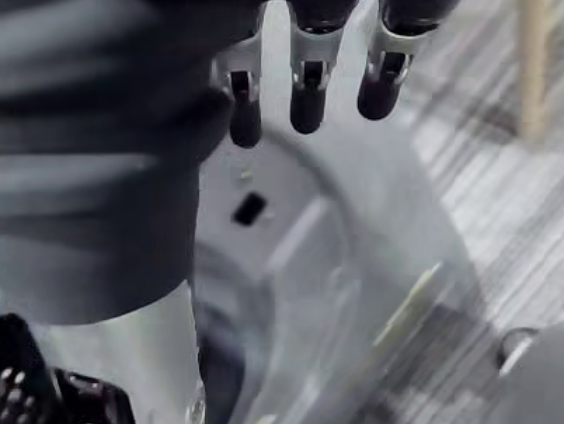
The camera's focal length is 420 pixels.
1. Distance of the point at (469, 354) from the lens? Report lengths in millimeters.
536 mm.
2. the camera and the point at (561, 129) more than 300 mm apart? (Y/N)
Y.
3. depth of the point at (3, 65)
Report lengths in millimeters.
45 mm.
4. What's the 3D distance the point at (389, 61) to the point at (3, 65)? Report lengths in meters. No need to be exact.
0.12 m.
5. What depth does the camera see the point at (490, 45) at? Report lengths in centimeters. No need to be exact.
65 cm.
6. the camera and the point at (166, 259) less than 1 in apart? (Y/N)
N.
